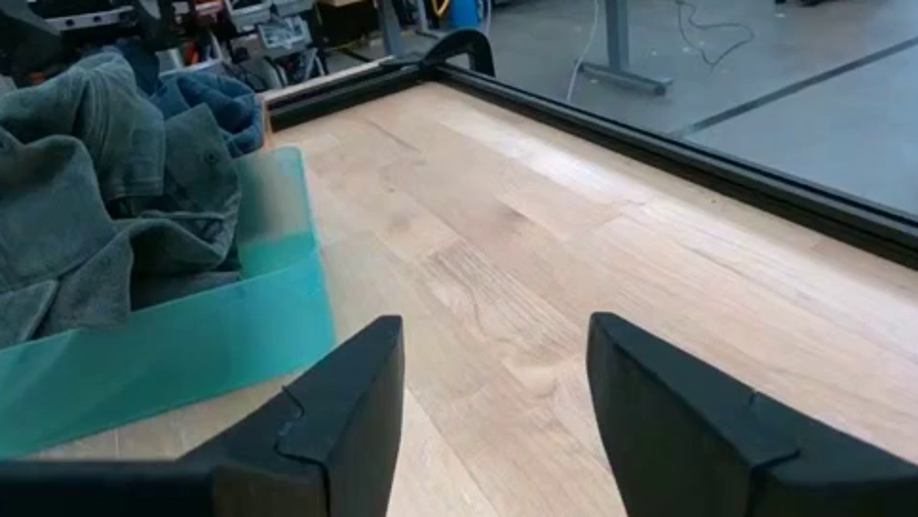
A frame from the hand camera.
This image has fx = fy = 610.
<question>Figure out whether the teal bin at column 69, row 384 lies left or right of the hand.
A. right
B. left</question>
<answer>B</answer>
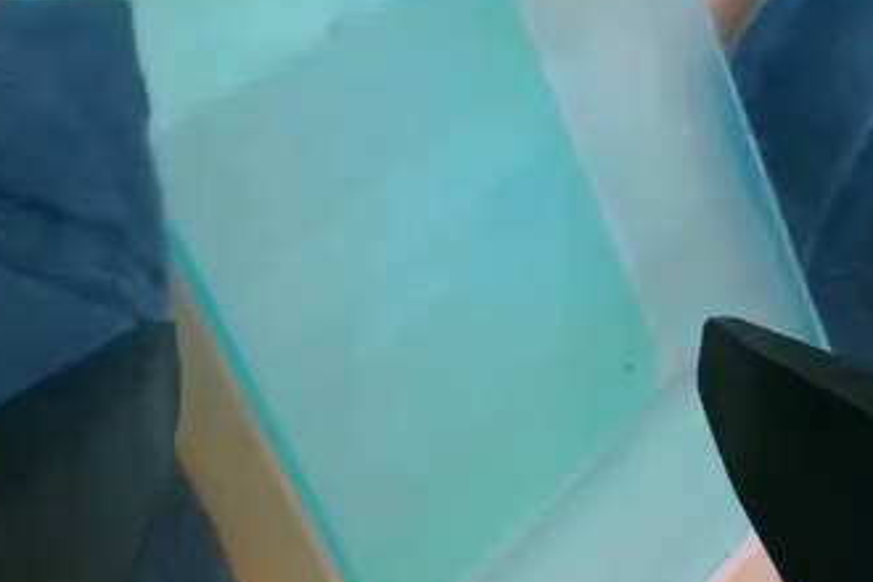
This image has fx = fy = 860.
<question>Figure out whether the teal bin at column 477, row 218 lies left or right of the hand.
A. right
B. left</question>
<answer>A</answer>
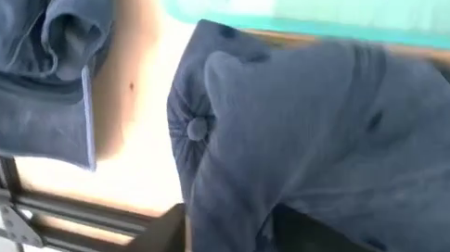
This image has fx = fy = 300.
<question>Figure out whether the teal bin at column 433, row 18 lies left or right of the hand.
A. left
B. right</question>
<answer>B</answer>
